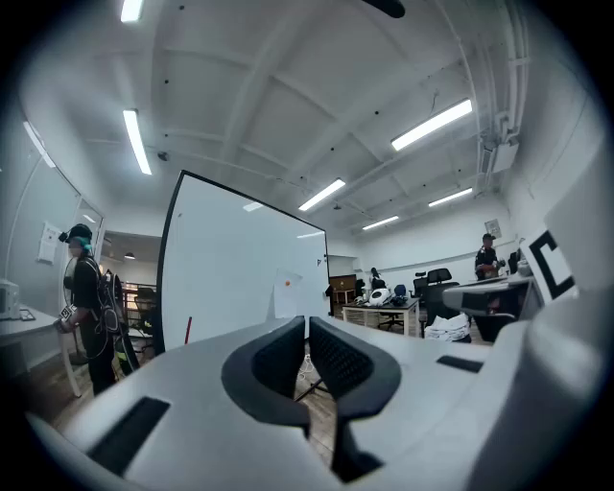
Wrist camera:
**Question:** Is the sheet at (288, 292) less than 6 ft out from the lens? Format: JSON
**Answer:** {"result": true}

**Question:** What's the depth of point (309, 191) in this frame in feet? Format: JSON
**Answer:** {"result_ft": 10.7}

**Question:** Estimate the distance from the camera to point (327, 175). (in feet) Format: JSON
**Answer:** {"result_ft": 11.8}

**Question:** Report the depth value at point (207, 151). (in feet) Format: JSON
**Answer:** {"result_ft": 8.2}

**Question:** Tell me the distance from the camera to point (349, 186). (in feet) Format: JSON
**Answer:** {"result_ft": 12.3}

**Question:** If you measured straight from the sheet at (288, 292) to point (349, 186) with a ruler, what would you get in feet? Format: JSON
**Answer:** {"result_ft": 12.0}

**Question:** Report the depth value at point (290, 119). (in feet) Format: JSON
**Answer:** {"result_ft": 7.0}

**Question:** Please report the distance between the lens and point (378, 183). (in feet) Format: JSON
**Answer:** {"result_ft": 12.1}

